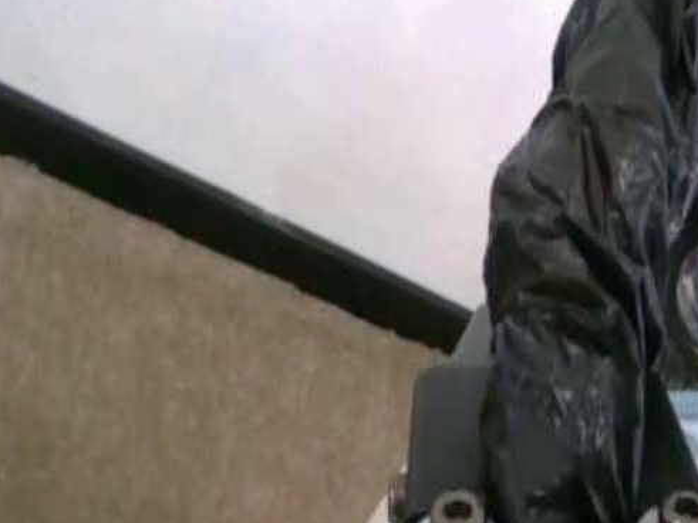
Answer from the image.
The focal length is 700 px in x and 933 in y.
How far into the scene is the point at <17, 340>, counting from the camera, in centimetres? 53.7cm
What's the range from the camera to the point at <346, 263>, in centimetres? 64.7cm
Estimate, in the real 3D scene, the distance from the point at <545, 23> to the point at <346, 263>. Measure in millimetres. 246mm
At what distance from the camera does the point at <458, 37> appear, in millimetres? 504mm
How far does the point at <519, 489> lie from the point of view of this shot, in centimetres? 8.9cm
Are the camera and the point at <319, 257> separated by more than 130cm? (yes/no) No
